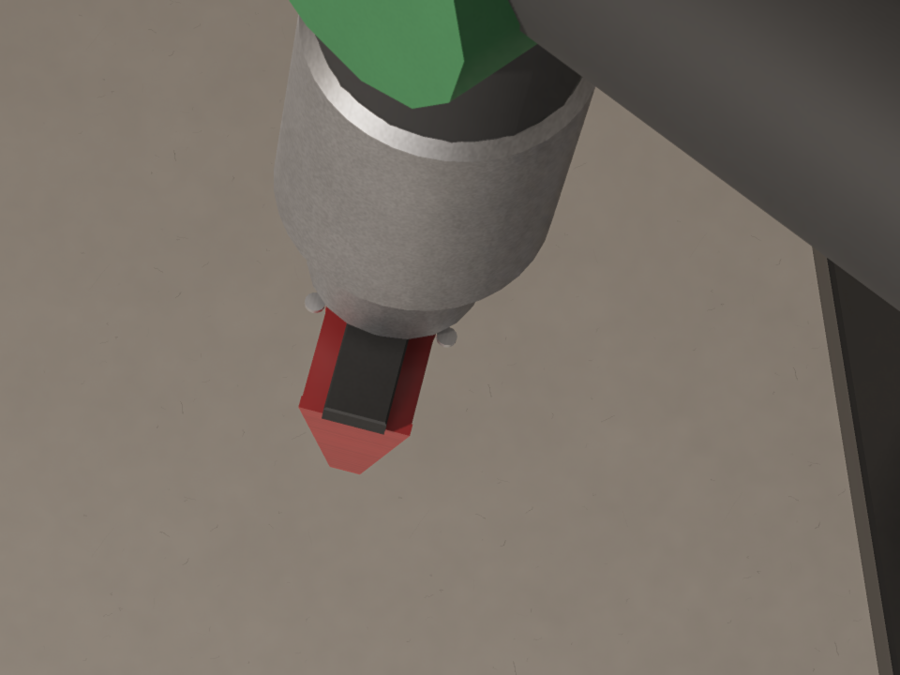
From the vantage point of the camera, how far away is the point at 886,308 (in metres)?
1.181

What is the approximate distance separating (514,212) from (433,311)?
61mm

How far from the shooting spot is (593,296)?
225.5 cm

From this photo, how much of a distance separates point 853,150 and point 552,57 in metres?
0.138

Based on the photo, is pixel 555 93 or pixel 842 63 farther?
pixel 555 93

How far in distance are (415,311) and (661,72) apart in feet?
0.668

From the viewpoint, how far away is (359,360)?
743mm

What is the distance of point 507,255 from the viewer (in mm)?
700

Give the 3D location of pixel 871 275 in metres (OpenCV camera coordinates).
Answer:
(0.069, -0.010, 0.514)

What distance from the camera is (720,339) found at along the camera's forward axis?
88.05 inches

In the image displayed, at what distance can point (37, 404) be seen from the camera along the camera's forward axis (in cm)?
220.4

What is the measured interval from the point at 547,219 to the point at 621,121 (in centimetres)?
164.0

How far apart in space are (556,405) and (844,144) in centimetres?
170.4

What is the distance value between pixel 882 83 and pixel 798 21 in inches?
0.82

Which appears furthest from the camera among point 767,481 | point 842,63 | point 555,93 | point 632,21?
point 767,481

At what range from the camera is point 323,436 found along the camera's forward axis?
777 mm

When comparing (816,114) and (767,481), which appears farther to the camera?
(767,481)

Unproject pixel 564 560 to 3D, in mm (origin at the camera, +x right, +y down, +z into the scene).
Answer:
(78, 152, 2142)

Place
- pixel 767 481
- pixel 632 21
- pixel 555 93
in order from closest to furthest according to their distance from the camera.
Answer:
pixel 632 21 < pixel 555 93 < pixel 767 481

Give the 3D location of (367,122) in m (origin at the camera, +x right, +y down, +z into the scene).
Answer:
(-0.017, -0.045, 0.651)

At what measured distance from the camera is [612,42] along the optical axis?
0.545 m

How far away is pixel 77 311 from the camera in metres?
2.245
